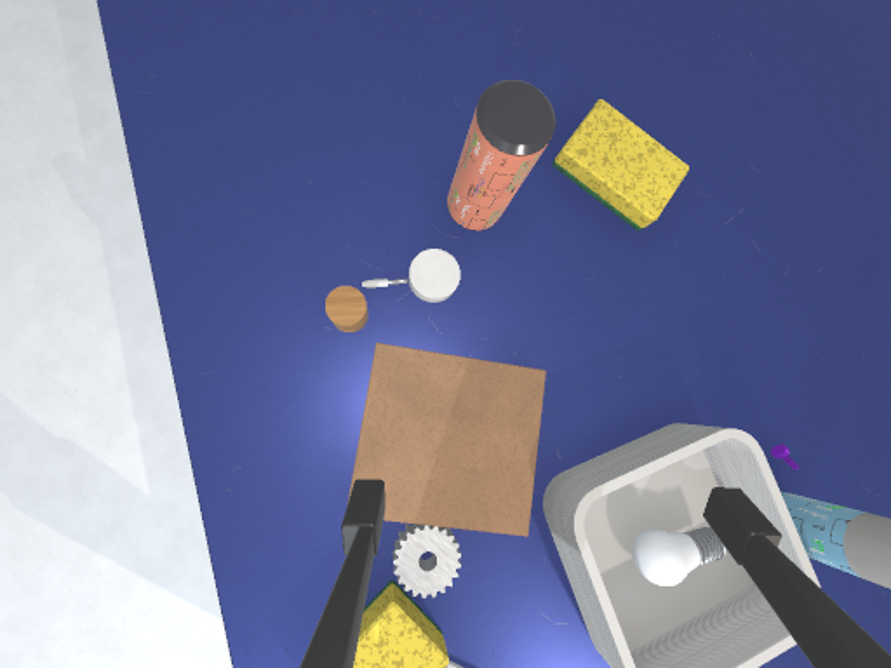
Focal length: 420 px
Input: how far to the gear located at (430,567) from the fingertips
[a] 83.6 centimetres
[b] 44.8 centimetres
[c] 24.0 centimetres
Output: c
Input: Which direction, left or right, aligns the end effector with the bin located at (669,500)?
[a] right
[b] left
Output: a
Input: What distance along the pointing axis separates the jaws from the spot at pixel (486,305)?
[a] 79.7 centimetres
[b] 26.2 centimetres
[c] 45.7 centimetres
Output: b
